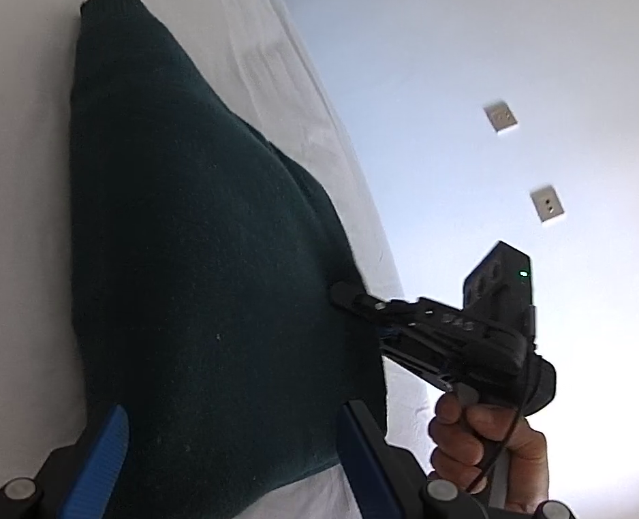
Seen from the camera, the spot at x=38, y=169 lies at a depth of 14.9 centimetres.
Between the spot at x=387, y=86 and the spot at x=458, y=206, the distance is 44.7 centimetres.
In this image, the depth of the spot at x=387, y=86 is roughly 127.3 centimetres.
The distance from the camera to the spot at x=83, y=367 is 13.6 centimetres.
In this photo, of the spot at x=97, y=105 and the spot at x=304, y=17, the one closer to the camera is the spot at x=97, y=105.
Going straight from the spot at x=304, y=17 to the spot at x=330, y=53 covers 19.9 centimetres.
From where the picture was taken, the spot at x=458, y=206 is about 119.6 centimetres away.
